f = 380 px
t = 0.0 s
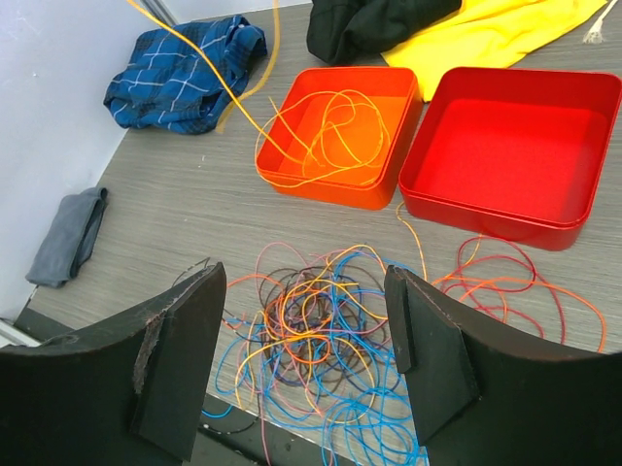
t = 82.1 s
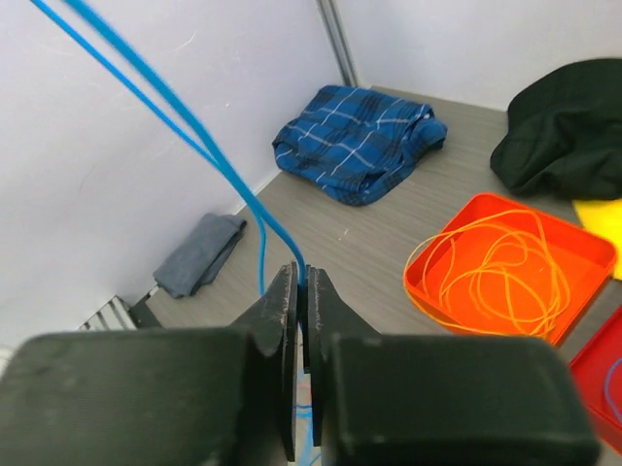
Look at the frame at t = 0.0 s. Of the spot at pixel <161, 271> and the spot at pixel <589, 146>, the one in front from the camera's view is the spot at pixel <589, 146>.
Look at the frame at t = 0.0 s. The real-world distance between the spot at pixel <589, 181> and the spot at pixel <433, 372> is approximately 41.0 centimeters.
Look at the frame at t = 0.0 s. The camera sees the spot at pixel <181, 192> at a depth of 63.8 centimeters.
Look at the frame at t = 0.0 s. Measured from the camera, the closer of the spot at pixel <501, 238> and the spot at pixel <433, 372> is the spot at pixel <433, 372>.
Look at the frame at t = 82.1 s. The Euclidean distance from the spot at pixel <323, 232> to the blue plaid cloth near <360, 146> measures 18.5 centimeters.
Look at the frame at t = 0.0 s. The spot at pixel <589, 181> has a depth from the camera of 39.9 centimeters.
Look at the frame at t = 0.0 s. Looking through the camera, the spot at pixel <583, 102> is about 42.4 centimeters away.
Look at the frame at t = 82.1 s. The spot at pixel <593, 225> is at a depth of 49.5 centimeters.
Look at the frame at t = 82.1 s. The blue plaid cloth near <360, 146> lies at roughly 72.3 centimeters from the camera.
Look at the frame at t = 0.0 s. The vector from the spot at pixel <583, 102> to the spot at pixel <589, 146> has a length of 5.2 centimeters.
